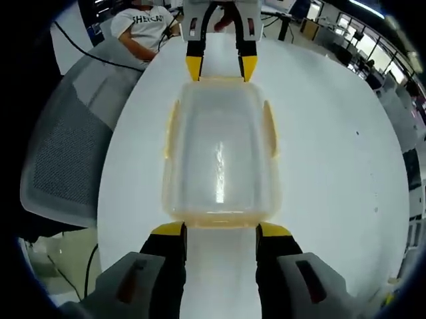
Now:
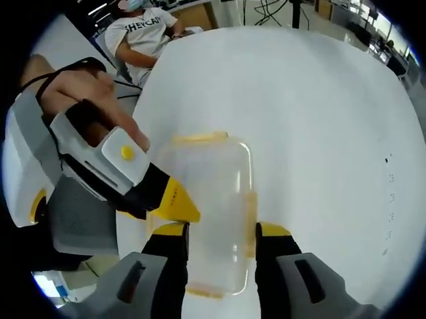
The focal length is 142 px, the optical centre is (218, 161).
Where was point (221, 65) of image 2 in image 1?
[221, 56]
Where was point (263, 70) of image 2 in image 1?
hidden
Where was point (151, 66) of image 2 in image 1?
[148, 58]
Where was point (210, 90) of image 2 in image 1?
[213, 70]
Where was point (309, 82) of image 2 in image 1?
[290, 74]
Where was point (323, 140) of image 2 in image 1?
[303, 109]
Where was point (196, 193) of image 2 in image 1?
[202, 137]
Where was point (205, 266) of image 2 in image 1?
[212, 216]
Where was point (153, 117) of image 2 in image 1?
[159, 85]
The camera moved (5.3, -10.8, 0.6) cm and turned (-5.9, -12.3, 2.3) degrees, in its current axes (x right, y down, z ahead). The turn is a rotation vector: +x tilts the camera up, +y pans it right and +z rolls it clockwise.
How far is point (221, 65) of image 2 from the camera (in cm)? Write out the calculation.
Same point in image 1: (221, 56)
Lens distortion: too large to triangulate
Depth ≈ 26.9 cm
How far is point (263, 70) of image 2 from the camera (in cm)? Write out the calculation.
Same point in image 1: hidden, so can't triangulate
Depth ≈ 24.1 cm
